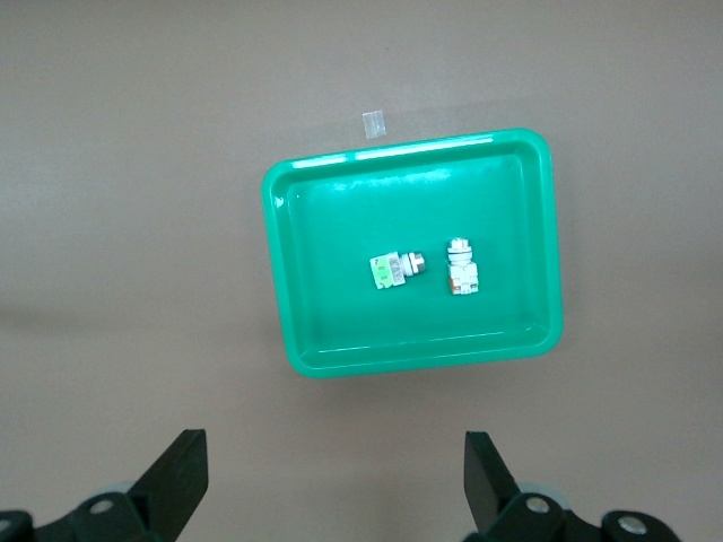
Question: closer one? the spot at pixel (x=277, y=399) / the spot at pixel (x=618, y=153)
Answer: spot at pixel (x=618, y=153)

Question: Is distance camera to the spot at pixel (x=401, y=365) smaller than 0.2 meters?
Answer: no

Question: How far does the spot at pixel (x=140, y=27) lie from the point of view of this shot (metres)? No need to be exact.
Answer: 0.52

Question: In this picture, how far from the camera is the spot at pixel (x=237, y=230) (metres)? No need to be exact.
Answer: 0.55

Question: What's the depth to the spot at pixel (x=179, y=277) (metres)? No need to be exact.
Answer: 0.57

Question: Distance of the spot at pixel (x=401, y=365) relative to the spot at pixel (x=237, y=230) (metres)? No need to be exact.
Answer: 0.26

